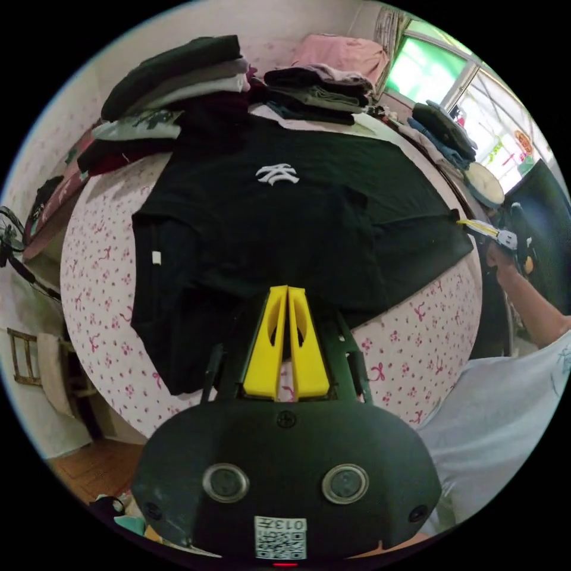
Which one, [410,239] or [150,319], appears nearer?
[150,319]

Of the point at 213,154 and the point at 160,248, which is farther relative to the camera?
the point at 213,154

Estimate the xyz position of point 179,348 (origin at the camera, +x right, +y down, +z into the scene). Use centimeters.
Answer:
(-12.9, 7.0, 16.6)

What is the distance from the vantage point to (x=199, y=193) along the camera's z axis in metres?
0.232

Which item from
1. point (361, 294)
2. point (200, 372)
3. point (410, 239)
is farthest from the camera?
point (410, 239)

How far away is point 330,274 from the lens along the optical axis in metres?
0.221

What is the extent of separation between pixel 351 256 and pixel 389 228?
121 mm

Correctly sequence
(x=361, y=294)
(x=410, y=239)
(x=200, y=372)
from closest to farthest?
(x=200, y=372) → (x=361, y=294) → (x=410, y=239)

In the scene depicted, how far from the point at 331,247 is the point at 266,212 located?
0.371 ft

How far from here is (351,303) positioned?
21.1cm

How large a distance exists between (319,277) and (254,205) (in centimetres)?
15.0

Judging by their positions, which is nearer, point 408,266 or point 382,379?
point 382,379

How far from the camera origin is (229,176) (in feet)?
0.828

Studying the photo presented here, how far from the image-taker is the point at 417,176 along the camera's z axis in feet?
1.238

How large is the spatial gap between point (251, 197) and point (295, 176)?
0.327 feet

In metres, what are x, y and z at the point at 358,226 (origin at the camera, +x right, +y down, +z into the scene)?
(0.118, -0.106, 0.255)

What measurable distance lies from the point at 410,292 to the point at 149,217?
17.41 inches

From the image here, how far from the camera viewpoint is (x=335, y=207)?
26.1 centimetres

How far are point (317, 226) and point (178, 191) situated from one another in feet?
0.818

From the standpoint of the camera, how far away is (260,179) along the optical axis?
0.257 meters

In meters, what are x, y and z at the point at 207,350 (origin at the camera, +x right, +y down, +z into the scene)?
(-0.095, 0.072, 0.175)

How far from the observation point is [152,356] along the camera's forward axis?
154 millimetres

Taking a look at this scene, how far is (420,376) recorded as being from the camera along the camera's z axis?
20.6 cm
